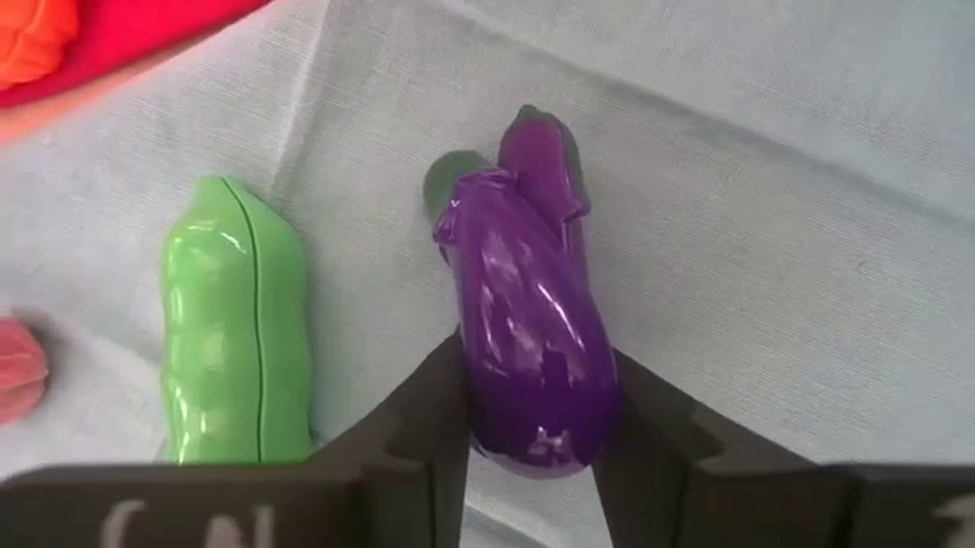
Tell me how long the eggplant is, end to end. Say it as you would aloud. sixty-four millimetres
How wide does the eggplant measure? Say it as you would aloud. twenty-three millimetres
